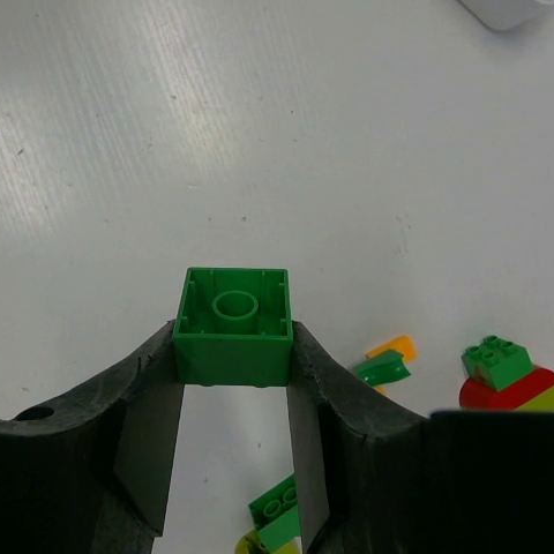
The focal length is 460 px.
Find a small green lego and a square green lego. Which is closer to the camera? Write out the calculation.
Small green lego: pixel (274, 510), depth ≈ 31.3 cm
Square green lego: pixel (233, 331), depth ≈ 12.8 cm
Comparison: 12.8 < 31.3
Answer: square green lego
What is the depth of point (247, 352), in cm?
12.1
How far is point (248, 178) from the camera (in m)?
0.296
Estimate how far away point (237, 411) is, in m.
0.315
